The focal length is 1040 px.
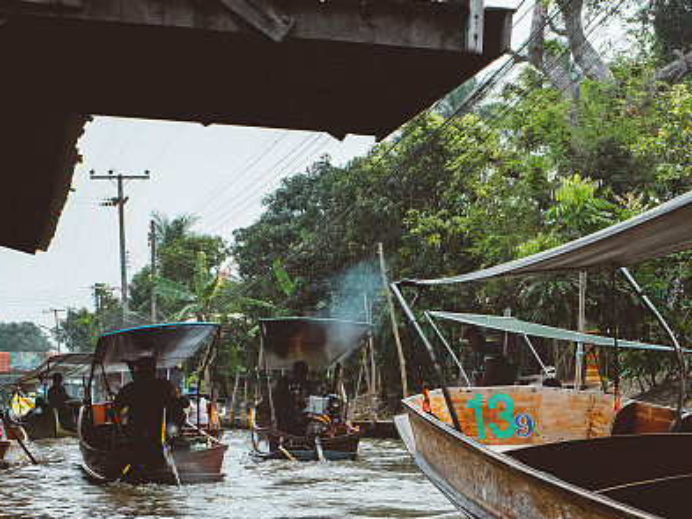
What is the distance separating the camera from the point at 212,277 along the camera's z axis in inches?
1580

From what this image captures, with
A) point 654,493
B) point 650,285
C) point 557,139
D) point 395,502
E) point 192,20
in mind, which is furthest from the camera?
point 557,139

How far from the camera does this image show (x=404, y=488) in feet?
41.6

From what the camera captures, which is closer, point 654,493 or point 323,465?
point 654,493

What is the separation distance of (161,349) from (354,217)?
15737 mm

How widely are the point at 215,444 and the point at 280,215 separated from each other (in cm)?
2596

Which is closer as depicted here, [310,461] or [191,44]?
[191,44]

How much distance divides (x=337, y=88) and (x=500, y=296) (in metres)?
14.2

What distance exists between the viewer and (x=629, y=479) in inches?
248

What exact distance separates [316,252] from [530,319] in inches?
564

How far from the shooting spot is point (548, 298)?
54.9 feet

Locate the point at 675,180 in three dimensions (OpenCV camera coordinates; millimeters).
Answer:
(5672, -1377, 17589)

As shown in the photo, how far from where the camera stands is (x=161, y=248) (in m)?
52.1

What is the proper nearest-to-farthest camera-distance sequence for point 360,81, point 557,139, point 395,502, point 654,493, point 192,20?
point 654,493, point 192,20, point 360,81, point 395,502, point 557,139

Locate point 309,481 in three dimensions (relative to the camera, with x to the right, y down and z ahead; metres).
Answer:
(-0.49, 2.95, 13.84)

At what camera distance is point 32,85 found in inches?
274

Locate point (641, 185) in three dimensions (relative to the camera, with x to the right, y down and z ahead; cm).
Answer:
(591, -149, 2047)

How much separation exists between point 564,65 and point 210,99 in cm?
2253

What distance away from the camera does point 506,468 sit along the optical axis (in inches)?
216

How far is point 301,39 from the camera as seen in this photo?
19.0 feet

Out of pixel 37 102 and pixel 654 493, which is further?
pixel 37 102

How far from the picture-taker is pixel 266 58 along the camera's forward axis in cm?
644

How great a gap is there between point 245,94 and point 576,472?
3.26m
